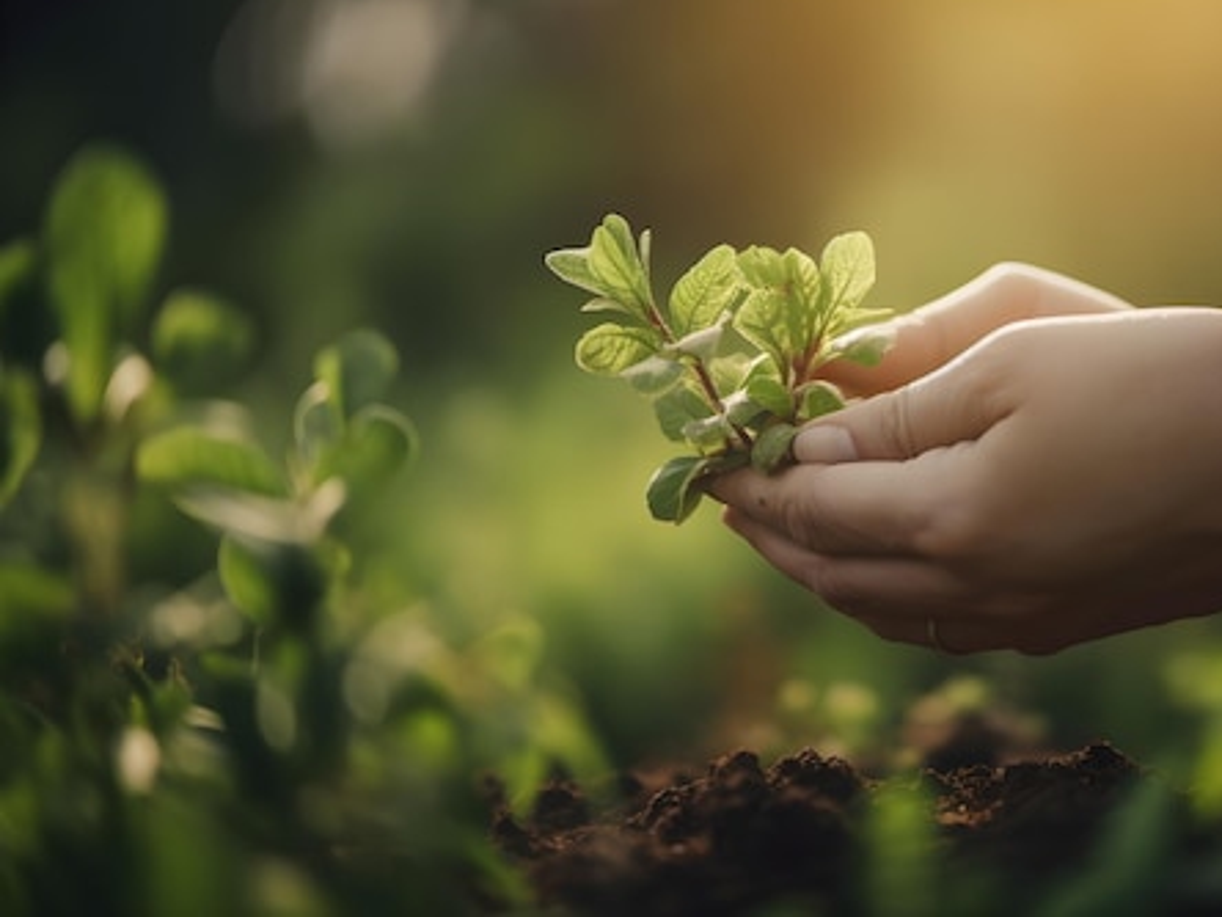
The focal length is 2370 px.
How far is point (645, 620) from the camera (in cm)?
84.9
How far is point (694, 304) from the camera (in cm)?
67.0
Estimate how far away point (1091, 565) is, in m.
0.661
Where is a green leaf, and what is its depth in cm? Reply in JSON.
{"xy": [100, 260], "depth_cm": 66.1}
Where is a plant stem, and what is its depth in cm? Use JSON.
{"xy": [700, 378], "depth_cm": 68.3}
